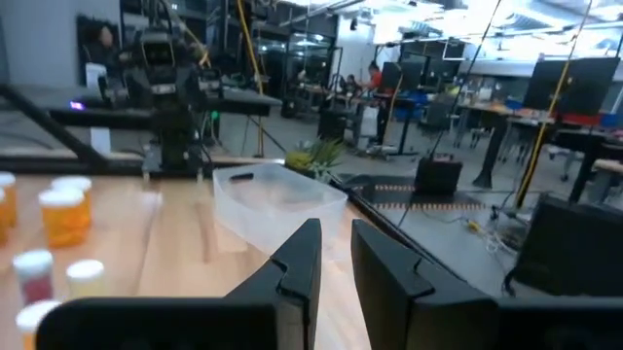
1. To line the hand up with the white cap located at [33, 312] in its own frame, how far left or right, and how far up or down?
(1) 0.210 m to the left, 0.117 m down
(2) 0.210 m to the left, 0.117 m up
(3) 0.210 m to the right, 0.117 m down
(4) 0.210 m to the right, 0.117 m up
1
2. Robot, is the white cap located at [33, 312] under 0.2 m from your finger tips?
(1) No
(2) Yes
1
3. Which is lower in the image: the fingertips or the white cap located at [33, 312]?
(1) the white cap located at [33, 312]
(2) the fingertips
1
